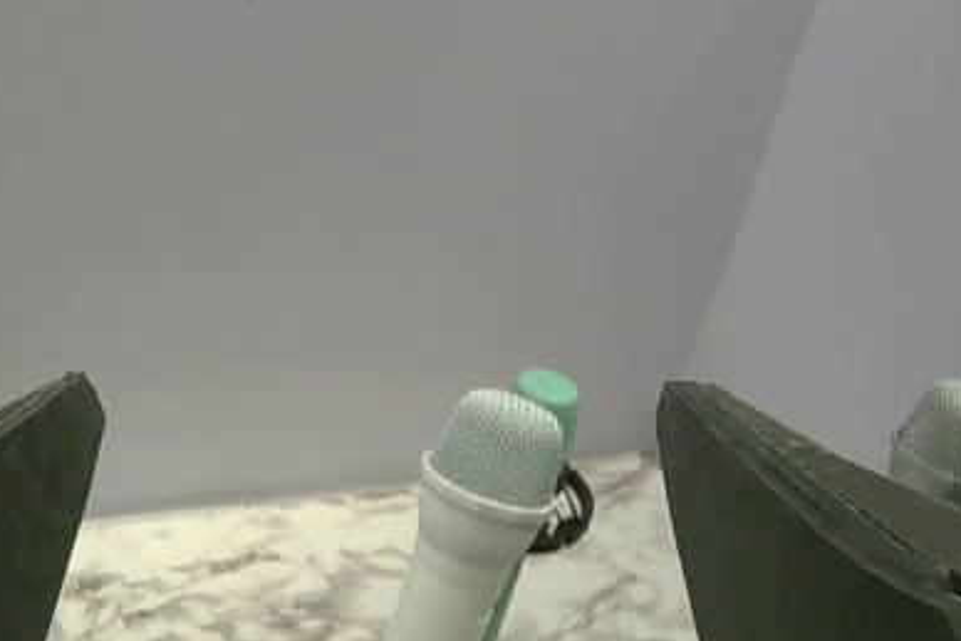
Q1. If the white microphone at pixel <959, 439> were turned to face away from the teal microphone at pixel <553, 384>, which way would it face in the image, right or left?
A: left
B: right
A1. B

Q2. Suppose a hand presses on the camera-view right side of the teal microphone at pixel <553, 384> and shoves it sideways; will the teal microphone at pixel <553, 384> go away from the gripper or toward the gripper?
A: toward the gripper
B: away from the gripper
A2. A

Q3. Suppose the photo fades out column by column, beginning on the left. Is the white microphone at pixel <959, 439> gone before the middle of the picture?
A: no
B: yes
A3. A

